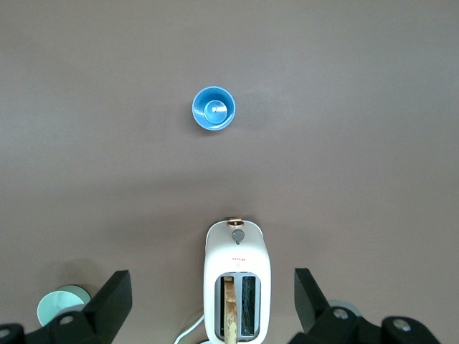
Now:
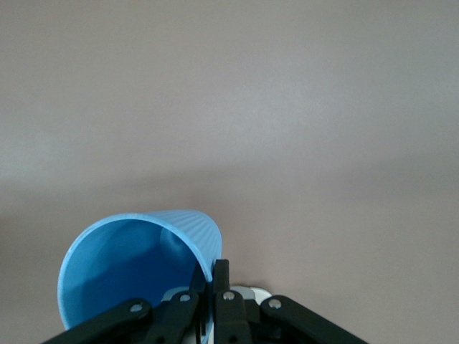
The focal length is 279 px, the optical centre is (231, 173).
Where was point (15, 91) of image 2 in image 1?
[55, 44]
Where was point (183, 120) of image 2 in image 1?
[194, 75]
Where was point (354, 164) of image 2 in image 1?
[334, 120]
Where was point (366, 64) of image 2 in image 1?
[349, 35]
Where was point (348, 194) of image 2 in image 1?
[328, 145]
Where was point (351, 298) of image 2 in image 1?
[326, 234]
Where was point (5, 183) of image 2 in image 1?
[44, 122]
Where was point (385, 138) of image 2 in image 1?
[361, 99]
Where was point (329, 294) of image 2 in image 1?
[308, 229]
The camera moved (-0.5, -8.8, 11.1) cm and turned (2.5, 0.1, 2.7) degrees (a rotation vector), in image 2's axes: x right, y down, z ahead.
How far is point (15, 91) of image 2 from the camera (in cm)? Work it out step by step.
Match in image 1: (55, 44)
Lens distortion: small
With the camera's turn undone = (55, 44) rotated by (-2.5, -0.1, -2.7) degrees = (52, 67)
Shift in x = 52 − 15 = 37 px
Pixels from centre = 52 − 231 = -179 px
Depth = (focal length × move right − pixels from centre × move ahead) / shift = (279 × (-0.5) − (-179) × 11.1) / 37 = (-139.5 − (-1986.9)) / 37 = 1847.4 / 37 = 49.9 cm
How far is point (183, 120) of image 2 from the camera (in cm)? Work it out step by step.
Match in image 1: (194, 75)
Lens distortion: small
With the camera's turn undone = (194, 75) rotated by (-2.5, -0.1, -2.7) degrees = (190, 90)
Shift in y = 90 − 120 = -30 px
Pixels from centre = 90 − 173 = -83 px
Depth = (focal length × move down − pixels from centre × move ahead) / shift = (279 × (-8.8) − (-83) × 11.1) / (-30) = (-2455.2 − (-921.3)) / (-30) = -1533.9 / (-30) = 51.1 cm
